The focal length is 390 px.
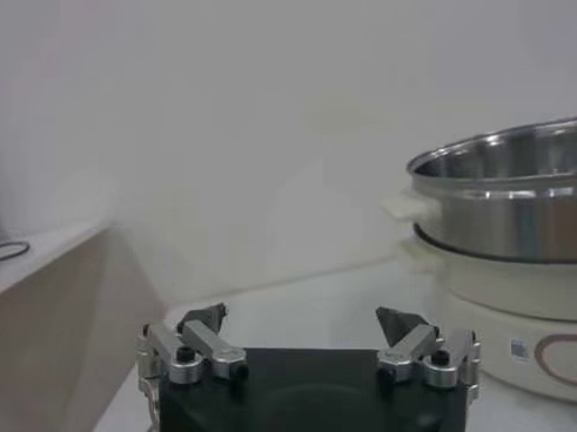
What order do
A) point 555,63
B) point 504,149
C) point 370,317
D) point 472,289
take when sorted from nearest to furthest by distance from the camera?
point 472,289 < point 504,149 < point 370,317 < point 555,63

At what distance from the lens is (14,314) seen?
0.794 metres

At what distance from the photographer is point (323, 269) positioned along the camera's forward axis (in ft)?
2.430

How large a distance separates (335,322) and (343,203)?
22.5 centimetres

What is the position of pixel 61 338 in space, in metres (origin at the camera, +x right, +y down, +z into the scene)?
(-0.477, 0.258, 0.804)

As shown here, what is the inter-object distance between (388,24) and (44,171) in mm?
670

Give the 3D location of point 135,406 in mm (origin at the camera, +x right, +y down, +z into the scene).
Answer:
(-204, 254, 510)

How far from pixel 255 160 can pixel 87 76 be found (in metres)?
0.328

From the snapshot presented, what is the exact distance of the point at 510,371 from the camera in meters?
0.376

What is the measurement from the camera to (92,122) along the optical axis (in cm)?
69.3

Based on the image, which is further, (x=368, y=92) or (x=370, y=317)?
(x=368, y=92)

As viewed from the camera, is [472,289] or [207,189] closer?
[472,289]

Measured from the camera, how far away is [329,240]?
728 mm

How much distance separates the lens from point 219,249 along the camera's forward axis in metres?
0.743

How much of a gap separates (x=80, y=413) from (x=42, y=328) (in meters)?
0.223

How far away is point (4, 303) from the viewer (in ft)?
2.606

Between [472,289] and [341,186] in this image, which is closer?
[472,289]

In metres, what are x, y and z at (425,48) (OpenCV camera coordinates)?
(0.226, -0.275, 0.633)

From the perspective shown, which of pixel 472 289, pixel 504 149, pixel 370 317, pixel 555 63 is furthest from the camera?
pixel 555 63

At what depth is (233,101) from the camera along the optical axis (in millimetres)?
672

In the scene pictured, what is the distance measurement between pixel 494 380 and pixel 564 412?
0.208 feet

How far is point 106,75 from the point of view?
2.201 ft

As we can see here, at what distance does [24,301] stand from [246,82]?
632mm
